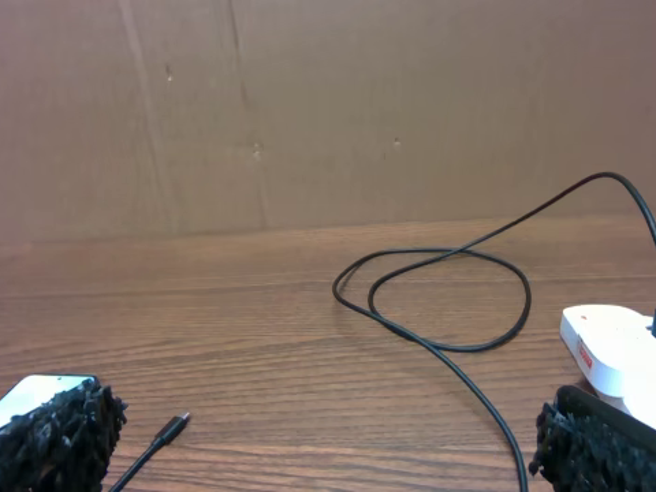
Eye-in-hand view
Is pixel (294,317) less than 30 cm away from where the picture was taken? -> No
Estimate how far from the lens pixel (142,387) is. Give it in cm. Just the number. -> 37.8
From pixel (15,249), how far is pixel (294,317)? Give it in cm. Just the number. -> 51.4
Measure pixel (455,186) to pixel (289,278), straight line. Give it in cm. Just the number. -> 26.2
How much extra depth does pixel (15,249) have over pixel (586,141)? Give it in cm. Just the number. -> 13.4
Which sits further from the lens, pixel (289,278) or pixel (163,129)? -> pixel (163,129)
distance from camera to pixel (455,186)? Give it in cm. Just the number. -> 59.9
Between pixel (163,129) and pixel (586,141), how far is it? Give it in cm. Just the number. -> 56.1
